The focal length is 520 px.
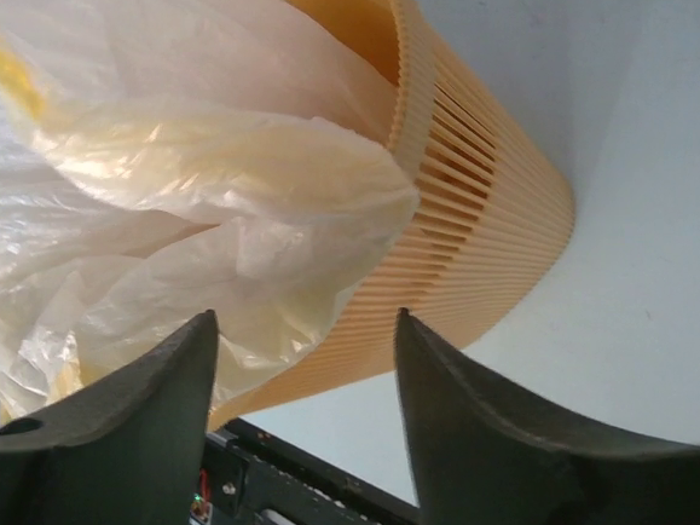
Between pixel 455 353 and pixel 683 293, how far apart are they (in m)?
0.332

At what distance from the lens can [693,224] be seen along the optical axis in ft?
1.225

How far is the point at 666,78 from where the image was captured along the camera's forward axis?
1.278ft

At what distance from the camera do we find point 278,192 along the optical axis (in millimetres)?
140

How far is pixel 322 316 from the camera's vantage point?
0.159 metres

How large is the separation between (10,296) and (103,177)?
0.149 meters

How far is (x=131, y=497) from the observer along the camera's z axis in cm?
7.5

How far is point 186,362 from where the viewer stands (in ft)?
0.354

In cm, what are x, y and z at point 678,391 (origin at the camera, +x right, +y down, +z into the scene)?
(22.3, 8.8, 37.0)

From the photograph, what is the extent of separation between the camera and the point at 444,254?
25.0 centimetres

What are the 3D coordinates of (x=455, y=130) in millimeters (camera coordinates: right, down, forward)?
(42, -53, 213)

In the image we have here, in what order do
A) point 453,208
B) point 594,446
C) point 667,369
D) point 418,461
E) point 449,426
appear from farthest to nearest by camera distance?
point 667,369
point 453,208
point 418,461
point 449,426
point 594,446

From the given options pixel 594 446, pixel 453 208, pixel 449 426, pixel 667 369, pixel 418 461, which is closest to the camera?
pixel 594 446

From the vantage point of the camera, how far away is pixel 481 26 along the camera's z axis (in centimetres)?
47.6

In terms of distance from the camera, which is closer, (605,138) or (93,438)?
(93,438)

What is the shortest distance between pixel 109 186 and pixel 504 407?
116mm

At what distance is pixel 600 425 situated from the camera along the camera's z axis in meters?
0.078

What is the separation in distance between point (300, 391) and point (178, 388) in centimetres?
15.2

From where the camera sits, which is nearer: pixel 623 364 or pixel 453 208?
pixel 453 208

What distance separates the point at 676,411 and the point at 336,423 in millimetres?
296

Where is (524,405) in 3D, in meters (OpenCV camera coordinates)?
(0.028, 0.023, 0.086)

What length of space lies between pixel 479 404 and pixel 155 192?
10.1cm
